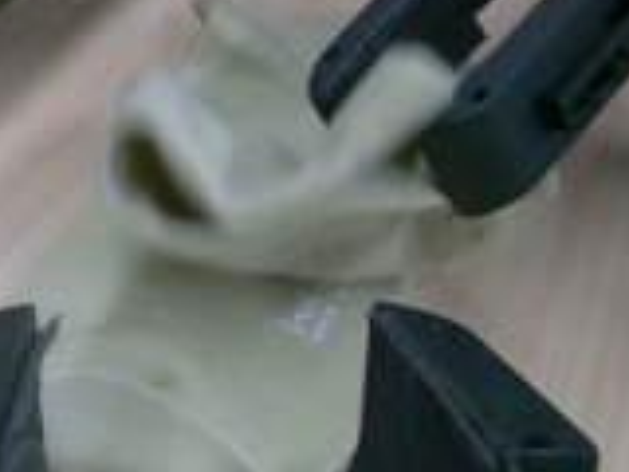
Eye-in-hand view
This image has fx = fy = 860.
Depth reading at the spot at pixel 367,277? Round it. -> 8 inches
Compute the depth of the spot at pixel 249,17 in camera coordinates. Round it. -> 10 inches
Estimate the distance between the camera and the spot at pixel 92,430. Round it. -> 6 inches
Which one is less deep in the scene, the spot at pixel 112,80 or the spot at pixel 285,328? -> the spot at pixel 285,328
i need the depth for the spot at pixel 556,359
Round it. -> 9 inches
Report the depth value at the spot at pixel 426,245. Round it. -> 8 inches
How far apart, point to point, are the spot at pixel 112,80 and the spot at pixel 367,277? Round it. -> 3 inches
